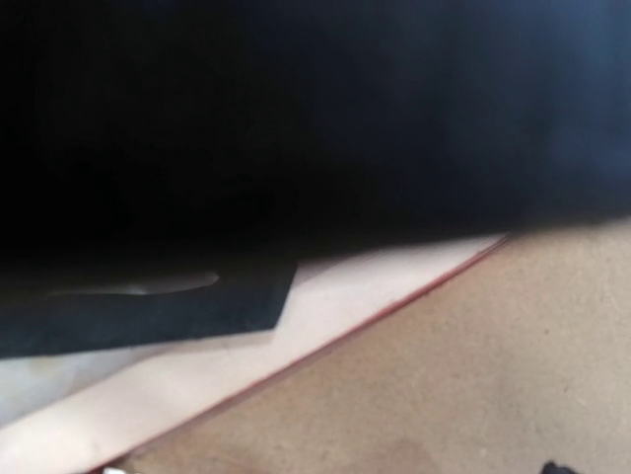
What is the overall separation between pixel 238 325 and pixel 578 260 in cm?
11.1

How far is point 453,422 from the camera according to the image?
0.389 ft

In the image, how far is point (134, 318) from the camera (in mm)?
99

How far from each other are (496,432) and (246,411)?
6.5cm

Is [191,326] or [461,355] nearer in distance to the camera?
[191,326]

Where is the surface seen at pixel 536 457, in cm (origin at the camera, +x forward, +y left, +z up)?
(12.0, -6.0, -5.8)

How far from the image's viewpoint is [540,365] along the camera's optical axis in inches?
5.16

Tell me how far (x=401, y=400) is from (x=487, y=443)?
2.8 centimetres

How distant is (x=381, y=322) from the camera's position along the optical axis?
0.120m

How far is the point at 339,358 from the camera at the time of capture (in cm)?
11.3

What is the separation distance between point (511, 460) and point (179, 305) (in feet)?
0.300

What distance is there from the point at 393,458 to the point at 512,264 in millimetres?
68

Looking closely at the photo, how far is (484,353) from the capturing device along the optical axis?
0.422ft

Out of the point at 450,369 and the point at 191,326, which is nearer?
the point at 191,326

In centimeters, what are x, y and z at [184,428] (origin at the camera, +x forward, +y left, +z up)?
(10.1, 2.7, -4.0)

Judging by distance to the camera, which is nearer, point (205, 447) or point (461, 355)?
point (205, 447)

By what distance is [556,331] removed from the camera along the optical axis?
0.137 m

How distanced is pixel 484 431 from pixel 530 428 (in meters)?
0.015

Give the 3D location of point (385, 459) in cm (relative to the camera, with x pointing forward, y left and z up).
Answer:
(10.8, -1.7, -5.0)

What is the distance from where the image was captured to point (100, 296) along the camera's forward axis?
0.097 meters

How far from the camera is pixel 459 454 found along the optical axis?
0.116 metres
